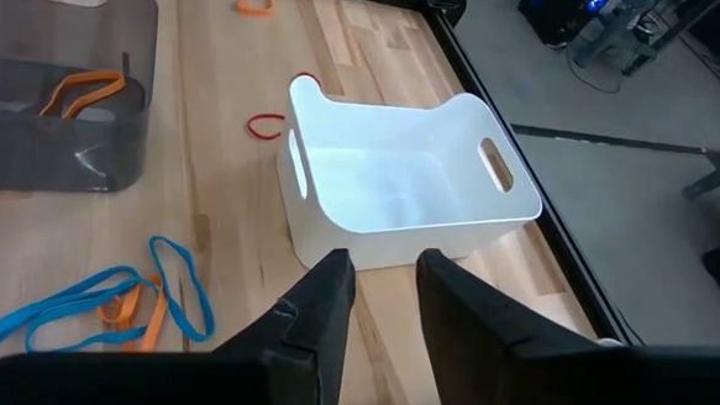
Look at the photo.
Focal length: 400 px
From where the picture was taken, the surface at (581,24) is about 2988 mm away.
The depth gap between the dark smoky translucent plastic basket at (33,129) and the farther white rectangular plastic basket at (390,184) is 172 mm.
The depth at the surface at (483,25) is 2839 mm.
